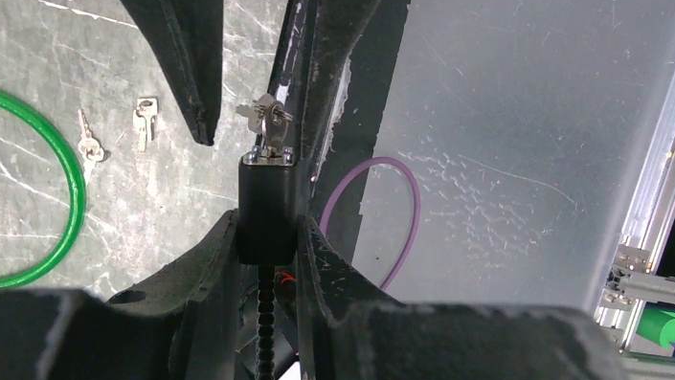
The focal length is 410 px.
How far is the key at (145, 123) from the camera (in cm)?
40.2
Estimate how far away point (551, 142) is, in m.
0.50
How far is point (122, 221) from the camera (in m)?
0.41
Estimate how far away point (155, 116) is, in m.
0.40
